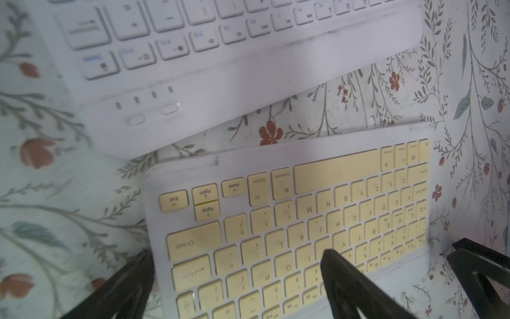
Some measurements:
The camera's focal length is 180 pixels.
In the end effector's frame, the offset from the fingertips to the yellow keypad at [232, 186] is 0.2 inches left, 1.1 inches up and 0.8 inches forward.
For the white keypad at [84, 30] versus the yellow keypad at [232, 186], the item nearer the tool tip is the yellow keypad.
